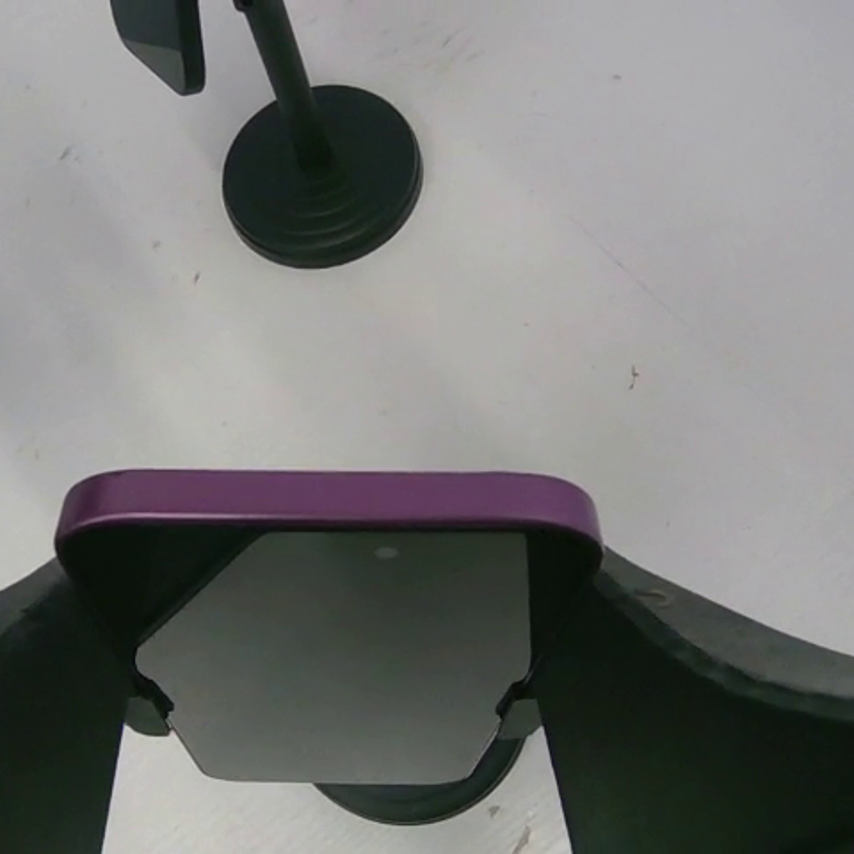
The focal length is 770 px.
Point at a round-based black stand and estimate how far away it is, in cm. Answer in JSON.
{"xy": [392, 805], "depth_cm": 31.8}
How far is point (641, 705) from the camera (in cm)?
8.9
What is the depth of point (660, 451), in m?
0.355
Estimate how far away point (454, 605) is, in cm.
11.0
